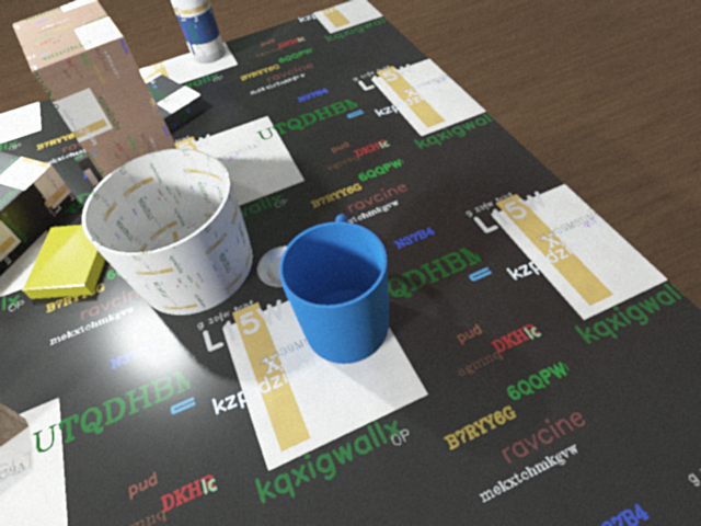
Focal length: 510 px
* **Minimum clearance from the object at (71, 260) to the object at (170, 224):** 5cm
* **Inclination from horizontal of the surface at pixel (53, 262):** 0°
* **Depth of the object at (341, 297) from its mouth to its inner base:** 10cm
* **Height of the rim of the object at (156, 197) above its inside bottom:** 11cm
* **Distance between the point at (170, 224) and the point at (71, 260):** 12cm
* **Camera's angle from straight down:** 38°
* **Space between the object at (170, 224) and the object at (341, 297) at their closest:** 8cm
